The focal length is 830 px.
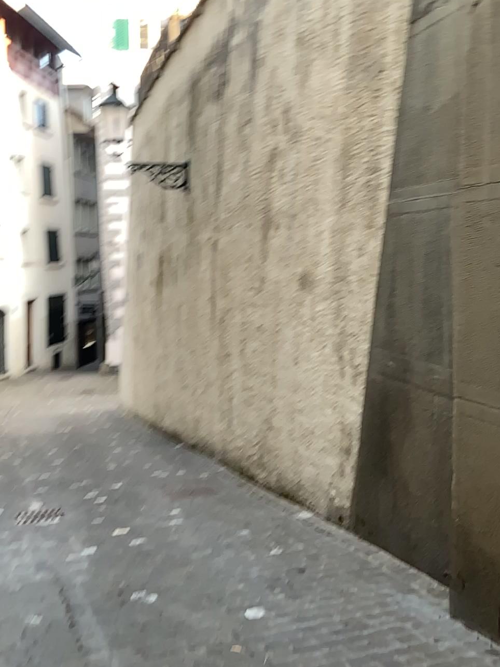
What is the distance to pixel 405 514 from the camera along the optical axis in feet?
14.4

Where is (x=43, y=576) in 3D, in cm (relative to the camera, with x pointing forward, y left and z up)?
(491, 119, -140)

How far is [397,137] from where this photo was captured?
433 centimetres

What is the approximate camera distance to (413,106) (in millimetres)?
4074

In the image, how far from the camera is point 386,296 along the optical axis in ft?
14.9

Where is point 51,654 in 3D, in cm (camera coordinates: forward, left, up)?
(373, 87, -140)

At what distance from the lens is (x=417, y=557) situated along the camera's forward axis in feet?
13.9

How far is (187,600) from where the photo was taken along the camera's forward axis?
4.30 meters

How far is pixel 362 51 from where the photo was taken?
484cm

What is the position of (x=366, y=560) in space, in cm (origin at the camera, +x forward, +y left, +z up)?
(468, -65, -126)

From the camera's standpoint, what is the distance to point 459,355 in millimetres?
3433

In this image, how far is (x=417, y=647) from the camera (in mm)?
3435
